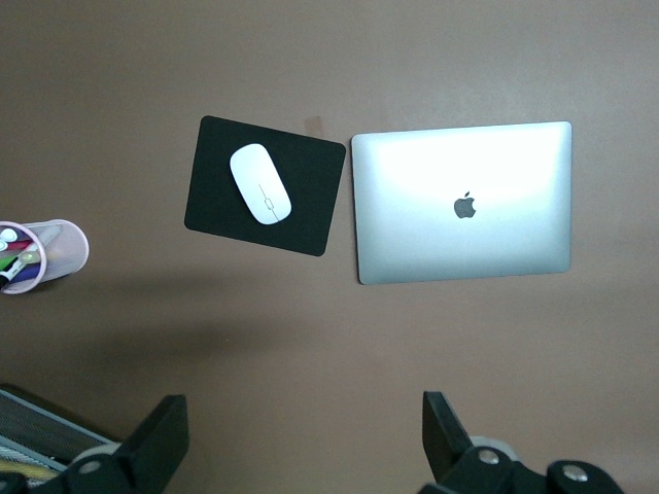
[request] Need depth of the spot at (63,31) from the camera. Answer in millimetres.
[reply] 536 millimetres
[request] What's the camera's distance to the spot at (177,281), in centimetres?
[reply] 58.2 centimetres
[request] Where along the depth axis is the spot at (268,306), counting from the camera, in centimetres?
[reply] 58.6 centimetres
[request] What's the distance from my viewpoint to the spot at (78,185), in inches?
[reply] 22.2 inches
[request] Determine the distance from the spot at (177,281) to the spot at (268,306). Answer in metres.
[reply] 0.137 metres
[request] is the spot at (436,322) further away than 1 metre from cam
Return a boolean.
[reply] false
